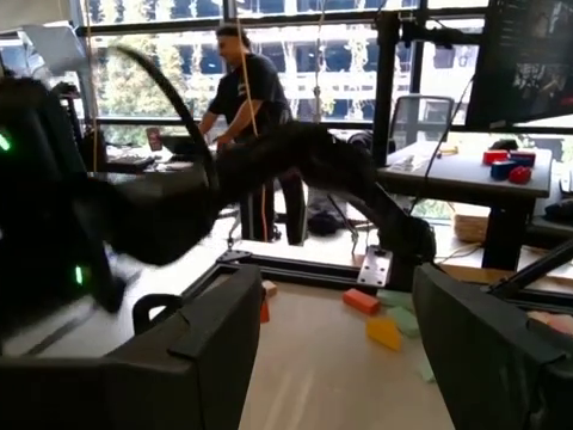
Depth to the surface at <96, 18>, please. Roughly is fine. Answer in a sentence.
The z-distance from the camera to the surface at <96, 18> is 3.57 m.
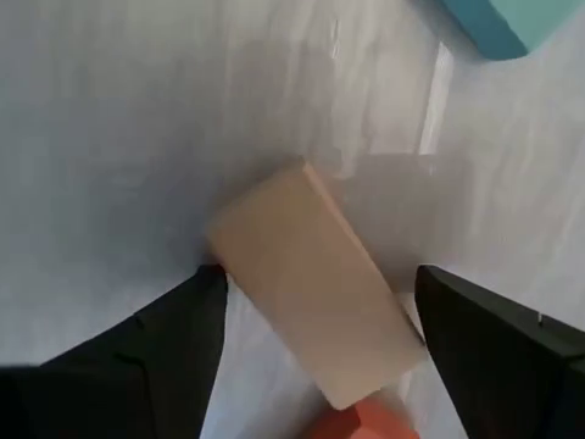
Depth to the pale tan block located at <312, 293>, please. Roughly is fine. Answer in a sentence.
The z-distance from the camera to the pale tan block located at <312, 293> is 0.10 m.
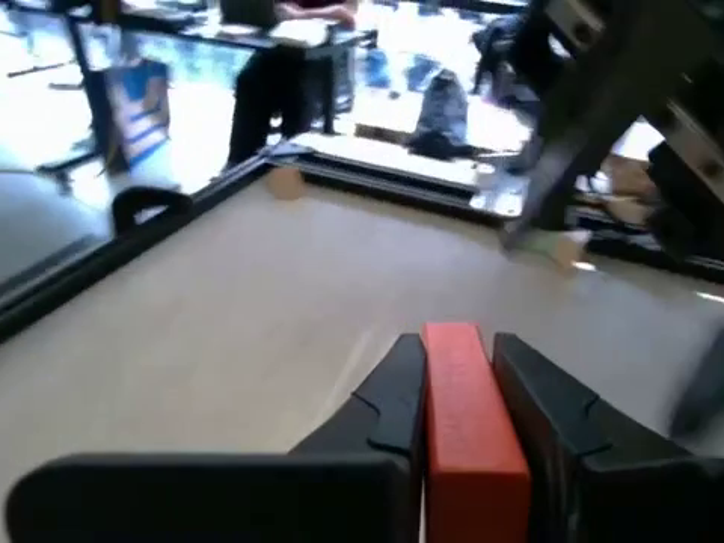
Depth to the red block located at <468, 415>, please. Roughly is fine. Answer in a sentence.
The z-distance from the camera to the red block located at <468, 415> is 0.08 m.
